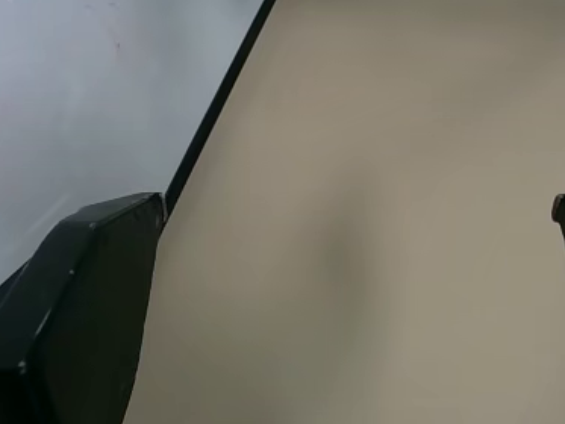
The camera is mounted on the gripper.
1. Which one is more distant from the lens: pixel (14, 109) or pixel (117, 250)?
Pixel (14, 109).
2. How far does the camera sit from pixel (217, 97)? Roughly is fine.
20 cm.
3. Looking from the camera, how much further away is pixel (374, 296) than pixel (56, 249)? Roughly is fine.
12 cm.
